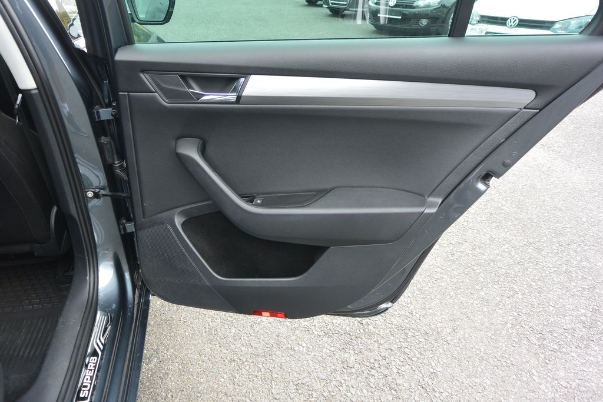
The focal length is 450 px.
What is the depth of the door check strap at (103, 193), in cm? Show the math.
Endpoints: (85, 194), (128, 194)
Real size ≈ 11.7 cm
Size in pixels = 128 − 85 = 43 px
Depth = focal length × real size ÷ size in pixels = 450 × 11.7 ÷ 43 = 122.4 cm
